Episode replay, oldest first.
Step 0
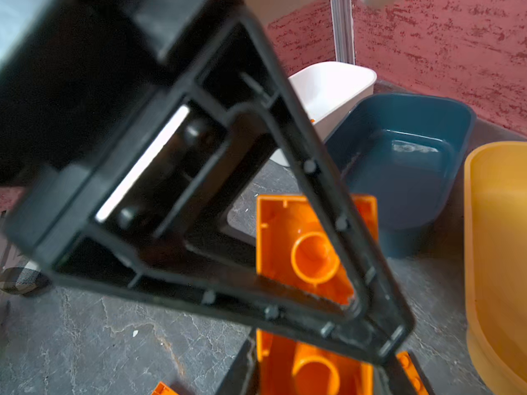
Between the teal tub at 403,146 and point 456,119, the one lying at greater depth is the teal tub at 403,146.
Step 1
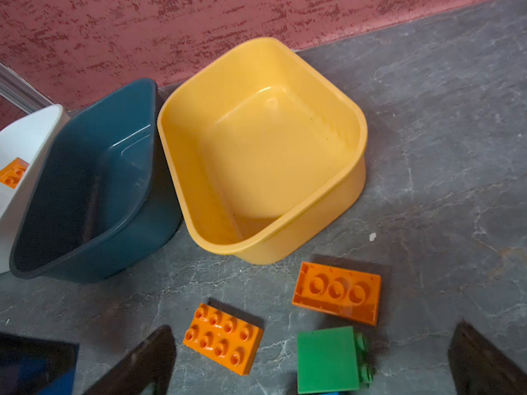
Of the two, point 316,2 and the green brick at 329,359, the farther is point 316,2.
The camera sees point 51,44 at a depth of 55.3 cm.
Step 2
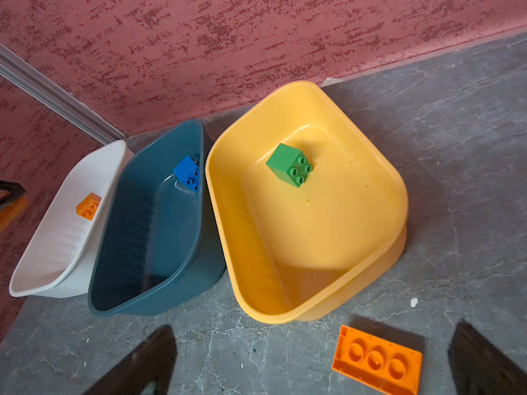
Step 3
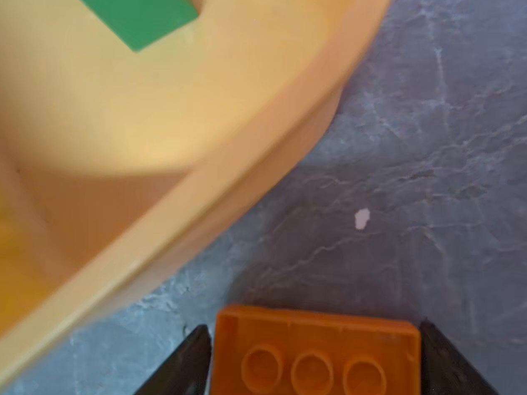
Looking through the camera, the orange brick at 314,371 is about 8.5 cm away.
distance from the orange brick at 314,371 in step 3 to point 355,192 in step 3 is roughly 5.7 cm
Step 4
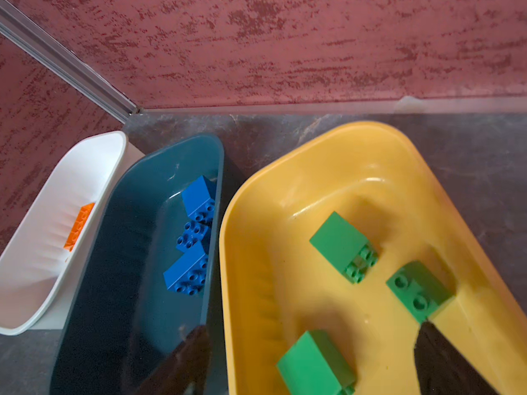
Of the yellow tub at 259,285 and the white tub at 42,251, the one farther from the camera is the white tub.
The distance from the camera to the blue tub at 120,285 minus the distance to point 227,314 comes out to 13.6 cm.
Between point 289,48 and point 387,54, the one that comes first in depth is point 387,54.
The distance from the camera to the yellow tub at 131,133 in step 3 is 12.5 cm.
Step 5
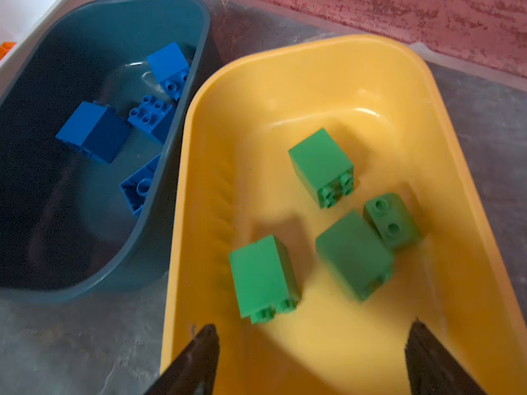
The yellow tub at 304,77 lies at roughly 21.4 cm from the camera.
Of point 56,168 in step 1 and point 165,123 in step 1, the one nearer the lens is point 165,123 in step 1.
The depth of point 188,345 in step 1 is 25.2 cm.
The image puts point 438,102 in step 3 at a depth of 9.8 cm.
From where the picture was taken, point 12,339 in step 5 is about 25.5 cm away.
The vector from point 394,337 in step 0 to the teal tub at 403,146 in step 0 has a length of 40.3 cm.
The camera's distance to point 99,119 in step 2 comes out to 72.4 cm.
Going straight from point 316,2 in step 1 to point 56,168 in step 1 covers 40.2 cm.
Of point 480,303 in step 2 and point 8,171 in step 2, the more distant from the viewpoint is point 8,171 in step 2.
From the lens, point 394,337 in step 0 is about 6.6 cm away.
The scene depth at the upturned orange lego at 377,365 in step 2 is 21.1 cm.
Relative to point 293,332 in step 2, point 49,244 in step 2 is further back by 27.4 cm.
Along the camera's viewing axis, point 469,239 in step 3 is 9.1 cm out.
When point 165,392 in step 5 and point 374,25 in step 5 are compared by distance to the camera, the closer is point 165,392 in step 5.
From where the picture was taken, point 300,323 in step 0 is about 7.0 cm away.
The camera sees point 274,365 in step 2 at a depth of 26.7 cm.
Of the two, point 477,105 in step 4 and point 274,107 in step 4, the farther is point 274,107 in step 4.
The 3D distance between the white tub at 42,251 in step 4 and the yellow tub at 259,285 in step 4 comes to 37.7 cm.
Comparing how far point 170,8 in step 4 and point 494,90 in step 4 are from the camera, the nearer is point 494,90 in step 4.
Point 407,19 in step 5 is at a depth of 25.2 cm.
